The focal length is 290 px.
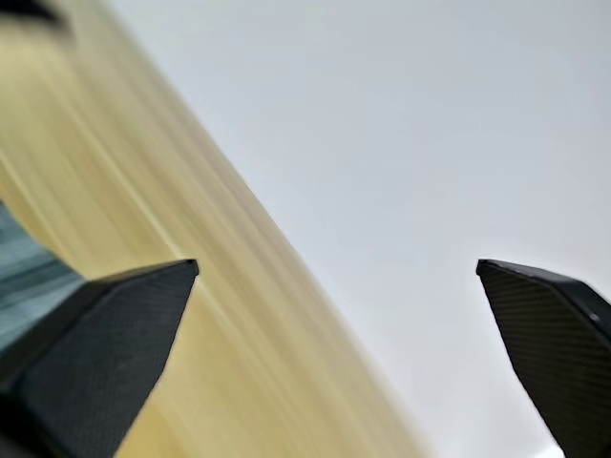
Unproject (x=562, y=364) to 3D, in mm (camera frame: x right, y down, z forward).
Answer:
(54, 26, 62)

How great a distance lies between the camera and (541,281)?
0.068 metres

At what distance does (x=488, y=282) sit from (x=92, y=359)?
0.106 meters

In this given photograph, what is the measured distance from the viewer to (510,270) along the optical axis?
80 mm

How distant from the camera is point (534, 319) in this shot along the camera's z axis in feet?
0.233

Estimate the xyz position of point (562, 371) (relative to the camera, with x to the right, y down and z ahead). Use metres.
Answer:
(0.054, 0.027, 0.062)

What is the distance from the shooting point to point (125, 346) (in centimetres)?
6.3

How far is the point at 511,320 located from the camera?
0.268 ft

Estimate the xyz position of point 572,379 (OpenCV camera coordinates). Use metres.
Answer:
(0.054, 0.028, 0.059)

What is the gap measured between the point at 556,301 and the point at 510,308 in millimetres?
19

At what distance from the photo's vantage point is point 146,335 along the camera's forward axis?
0.070m

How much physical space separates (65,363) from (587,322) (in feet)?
0.322

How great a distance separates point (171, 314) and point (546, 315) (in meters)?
0.096

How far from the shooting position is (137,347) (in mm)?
67

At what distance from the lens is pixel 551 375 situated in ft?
0.213

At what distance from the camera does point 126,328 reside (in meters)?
0.063
